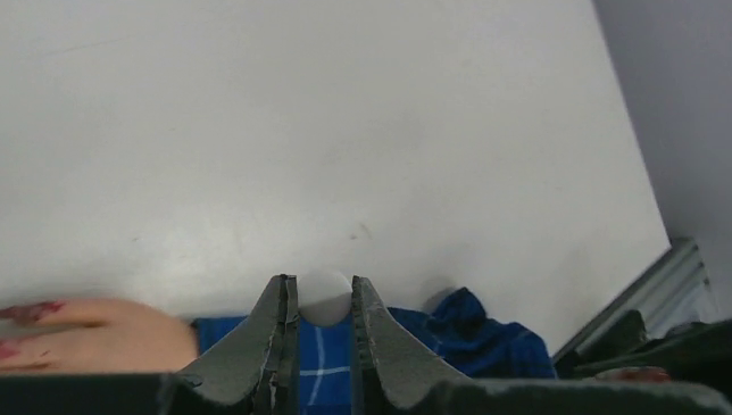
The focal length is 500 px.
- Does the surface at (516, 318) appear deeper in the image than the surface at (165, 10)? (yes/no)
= Yes
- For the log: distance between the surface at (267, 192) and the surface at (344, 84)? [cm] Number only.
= 13.2
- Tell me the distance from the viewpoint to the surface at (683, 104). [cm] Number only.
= 71.5
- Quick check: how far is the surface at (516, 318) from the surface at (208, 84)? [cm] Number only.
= 40.1
